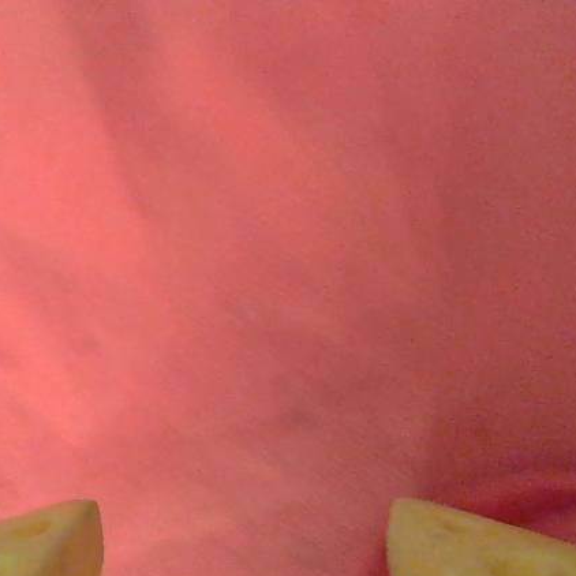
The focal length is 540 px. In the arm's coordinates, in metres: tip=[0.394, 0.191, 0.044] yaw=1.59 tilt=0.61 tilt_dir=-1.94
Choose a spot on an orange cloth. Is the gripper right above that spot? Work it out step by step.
Orange cloth: at (236, 246)
Spot straight below the gripper: (308, 465)
Offset right in the picture ≈ -0.017 m
Offset up in the picture ≈ 0.046 m
Picture right, in the arm's axes = (cos(yaw), sin(yaw)) = (cos(1.59), sin(1.59)) = (-0.019, 1.000)
Picture up, in the arm's axes = (-sin(yaw), cos(yaw)) = (-1.000, -0.019)
Move = offset right × picture right + offset up × picture up = -0.017 × (-0.019, 1.000) + 0.046 × (-1.000, -0.019) = (-0.046, -0.018) m
Target = tip + move = (0.394, 0.191) + (-0.046, -0.018) = (0.348, 0.173) m
Distance to move = √((-0.046)² + (-0.018)²) = 0.049 m
Lined up (within 0.02 m)? 0.049 ≥ 0.02, so no
